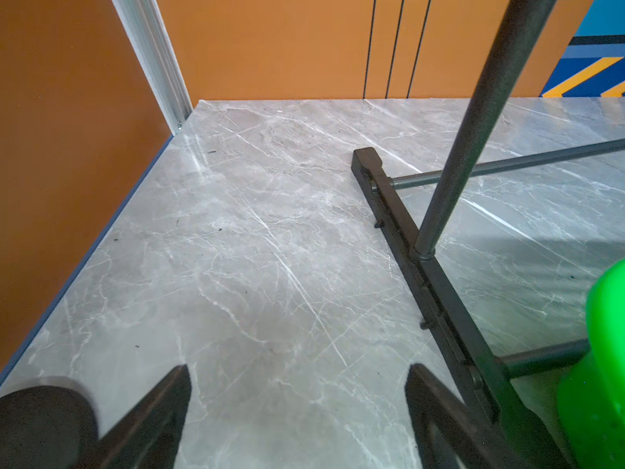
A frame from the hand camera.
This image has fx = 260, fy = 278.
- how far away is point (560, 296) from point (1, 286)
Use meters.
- 0.494 meters.
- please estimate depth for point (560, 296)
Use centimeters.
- 23.3 centimeters.
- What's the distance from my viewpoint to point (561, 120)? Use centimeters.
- 39.5 centimeters.
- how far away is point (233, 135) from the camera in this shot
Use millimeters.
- 401 millimeters.
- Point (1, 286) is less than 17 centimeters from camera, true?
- No.
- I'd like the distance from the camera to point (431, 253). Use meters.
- 0.227 meters.
